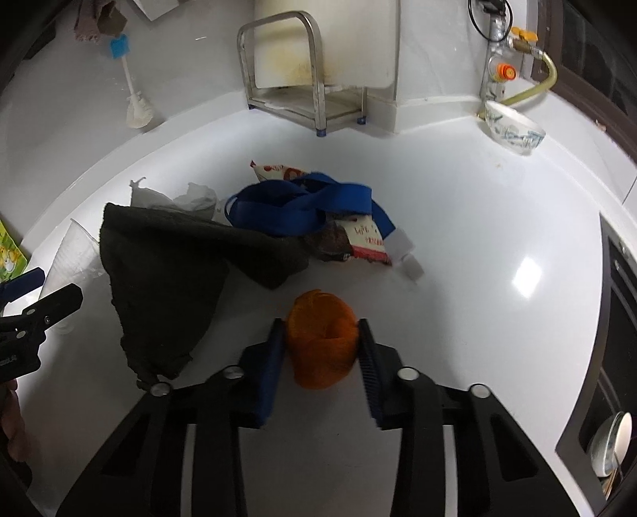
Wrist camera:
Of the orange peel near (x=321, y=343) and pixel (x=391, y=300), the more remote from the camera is pixel (x=391, y=300).
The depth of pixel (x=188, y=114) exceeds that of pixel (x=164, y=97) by 4.9 cm.
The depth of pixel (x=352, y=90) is 26.2 cm.
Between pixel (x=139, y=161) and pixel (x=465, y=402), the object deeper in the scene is pixel (x=139, y=161).
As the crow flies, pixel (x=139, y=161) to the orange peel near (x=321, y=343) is 42.4 cm.
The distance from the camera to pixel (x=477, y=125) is 32.3 cm.
